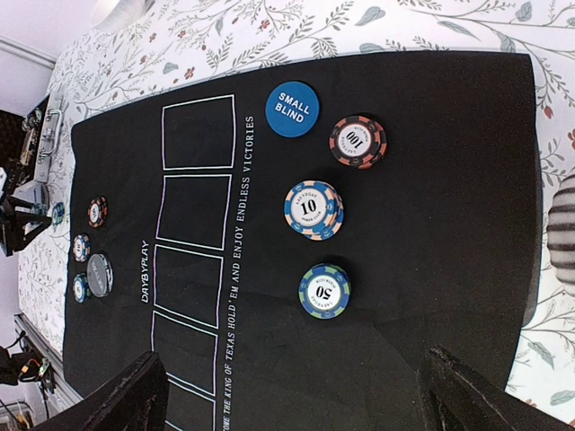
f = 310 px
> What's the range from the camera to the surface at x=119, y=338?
13.4 inches
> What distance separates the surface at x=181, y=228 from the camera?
11.9 inches
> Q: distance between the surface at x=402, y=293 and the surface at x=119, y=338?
13.9 inches
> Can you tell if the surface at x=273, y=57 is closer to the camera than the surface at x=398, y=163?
no
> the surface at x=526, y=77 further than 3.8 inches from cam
yes
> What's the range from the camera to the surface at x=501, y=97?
7.0 inches
